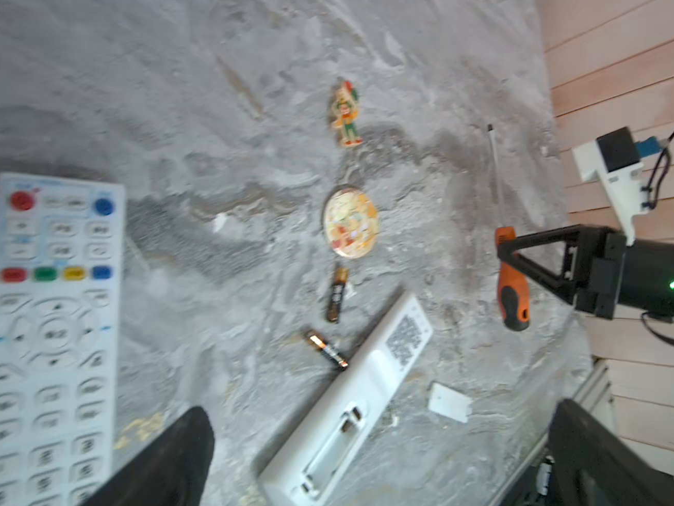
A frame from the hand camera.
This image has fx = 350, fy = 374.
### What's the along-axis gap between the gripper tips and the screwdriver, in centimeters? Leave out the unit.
23.3

